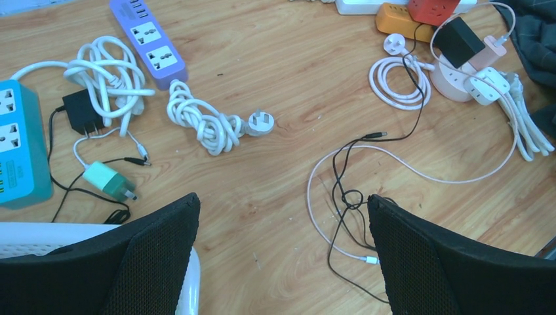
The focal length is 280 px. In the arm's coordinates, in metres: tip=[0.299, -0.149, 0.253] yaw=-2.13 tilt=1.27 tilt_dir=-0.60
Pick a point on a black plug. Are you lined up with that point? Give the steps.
Black plug: at (86, 119)
Going straight down, the gripper lands at: (255, 244)
Offset right in the image ≈ -0.228 m
Offset up in the image ≈ 0.140 m
Image right, in the arm's axes = (cos(yaw), sin(yaw)) = (cos(-2.13), sin(-2.13)) = (-0.531, -0.848)
Image up, in the arm's axes = (-sin(yaw), cos(yaw)) = (0.848, -0.531)
Move = offset right * image right + offset up * image up = -0.228 * (-0.531, -0.848) + 0.140 * (0.848, -0.531) = (0.240, 0.119) m
Target = tip + move = (0.299, -0.149) + (0.240, 0.119) = (0.539, -0.030) m
Length of the move = sqrt(0.240^2 + 0.119^2) = 0.268 m
Lined up (within 0.02 m)? 0.268 >= 0.02, so no
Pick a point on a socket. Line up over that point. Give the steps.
Socket: at (166, 65)
Going straight down, the gripper lands at: (255, 244)
Offset right in the image ≈ -0.142 m
Offset up in the image ≈ 0.235 m
Image right, in the arm's axes = (cos(yaw), sin(yaw)) = (cos(-2.13), sin(-2.13)) = (-0.531, -0.848)
Image up, in the arm's axes = (-sin(yaw), cos(yaw)) = (0.848, -0.531)
Move = offset right * image right + offset up * image up = -0.142 * (-0.531, -0.848) + 0.235 * (0.848, -0.531) = (0.275, -0.004) m
Target = tip + move = (0.299, -0.149) + (0.275, -0.004) = (0.574, -0.153) m
Length of the move = sqrt(0.275^2 + (-0.004)^2) = 0.275 m
Lined up before the move (within 0.02 m)? 0.275 >= 0.02, so no
